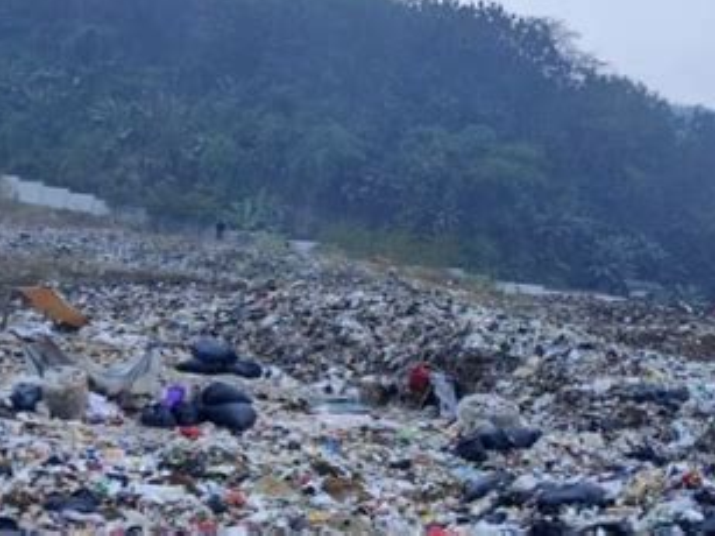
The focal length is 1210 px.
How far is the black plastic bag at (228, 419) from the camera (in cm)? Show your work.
Endpoints: (201, 416), (257, 416)
True size ≈ 33.0 cm
Size in the image = 257 - 201 = 56 px
Distance from the camera = focal length × true size / size in the image = 1210 × 33.0 / 56 = 713.0 cm
